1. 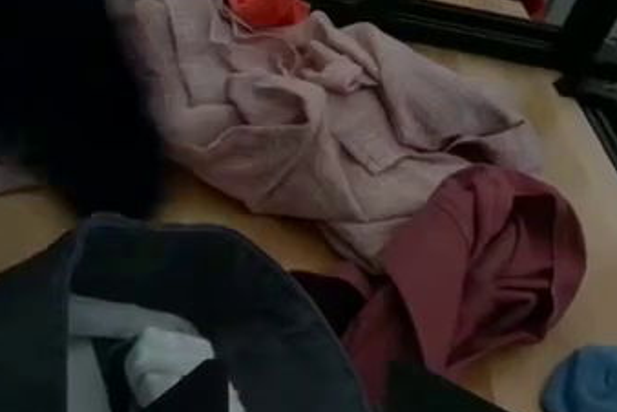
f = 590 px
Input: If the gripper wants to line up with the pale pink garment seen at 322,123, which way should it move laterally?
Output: right
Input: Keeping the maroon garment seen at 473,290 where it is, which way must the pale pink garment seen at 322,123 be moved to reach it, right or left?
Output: right
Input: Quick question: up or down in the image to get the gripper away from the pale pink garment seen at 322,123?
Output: down
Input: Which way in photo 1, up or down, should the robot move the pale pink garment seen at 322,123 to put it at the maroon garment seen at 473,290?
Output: down
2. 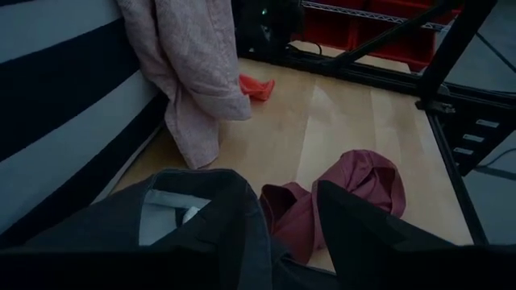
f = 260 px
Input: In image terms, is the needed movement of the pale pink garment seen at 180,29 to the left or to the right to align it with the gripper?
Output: right
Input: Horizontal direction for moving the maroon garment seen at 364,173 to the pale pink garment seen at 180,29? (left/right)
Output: left
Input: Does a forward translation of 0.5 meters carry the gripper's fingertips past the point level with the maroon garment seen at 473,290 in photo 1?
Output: Yes
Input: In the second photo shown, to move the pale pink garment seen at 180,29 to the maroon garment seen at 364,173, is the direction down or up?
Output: down
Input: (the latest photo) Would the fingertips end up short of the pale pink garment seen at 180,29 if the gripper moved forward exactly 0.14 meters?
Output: Yes
